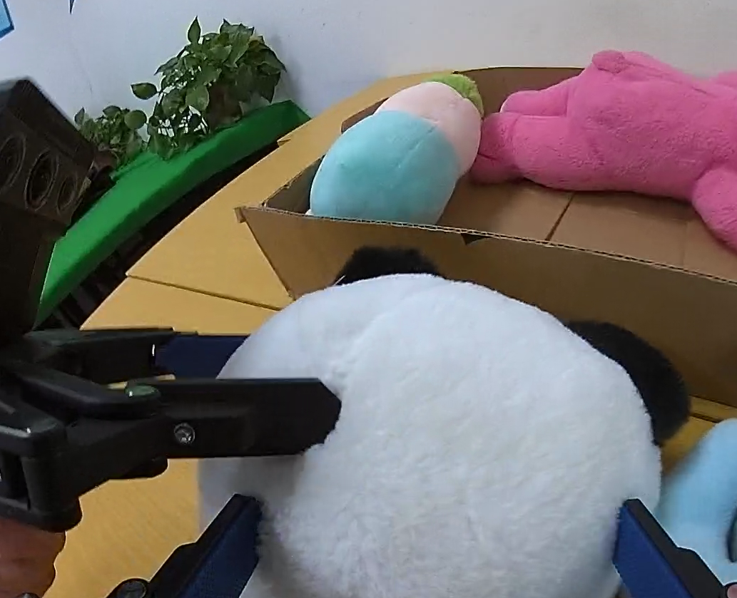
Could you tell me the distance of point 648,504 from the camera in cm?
9.4

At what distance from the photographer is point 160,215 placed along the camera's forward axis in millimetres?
1029

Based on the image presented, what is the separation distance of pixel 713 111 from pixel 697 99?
0.049 feet

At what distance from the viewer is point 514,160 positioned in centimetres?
34.8

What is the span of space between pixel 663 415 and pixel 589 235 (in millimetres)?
211

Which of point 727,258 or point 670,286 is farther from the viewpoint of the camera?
point 727,258

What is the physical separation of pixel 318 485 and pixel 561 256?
131mm

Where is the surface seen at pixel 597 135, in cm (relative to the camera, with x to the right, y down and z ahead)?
(16.5, -13.1, 28.4)

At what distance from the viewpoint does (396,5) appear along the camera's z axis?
870mm

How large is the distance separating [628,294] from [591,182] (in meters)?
0.188

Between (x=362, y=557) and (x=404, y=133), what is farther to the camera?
(x=404, y=133)

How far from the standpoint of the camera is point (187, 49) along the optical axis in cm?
110.4

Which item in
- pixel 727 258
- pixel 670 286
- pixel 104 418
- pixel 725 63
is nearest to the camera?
pixel 104 418

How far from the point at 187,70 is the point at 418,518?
4.404 feet

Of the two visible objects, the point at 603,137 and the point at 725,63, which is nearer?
the point at 603,137

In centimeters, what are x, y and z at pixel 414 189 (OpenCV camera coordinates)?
(2.7, -7.0, 27.3)

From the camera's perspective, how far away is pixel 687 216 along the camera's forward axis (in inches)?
10.73

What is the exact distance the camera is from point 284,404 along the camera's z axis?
0.332 feet

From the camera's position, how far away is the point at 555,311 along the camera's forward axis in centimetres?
19.3

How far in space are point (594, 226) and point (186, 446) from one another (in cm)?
30.8

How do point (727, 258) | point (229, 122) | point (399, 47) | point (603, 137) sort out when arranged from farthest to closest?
1. point (229, 122)
2. point (399, 47)
3. point (603, 137)
4. point (727, 258)

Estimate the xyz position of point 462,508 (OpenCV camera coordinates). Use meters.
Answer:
(0.020, 0.047, 0.089)

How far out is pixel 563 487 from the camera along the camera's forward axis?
88 millimetres
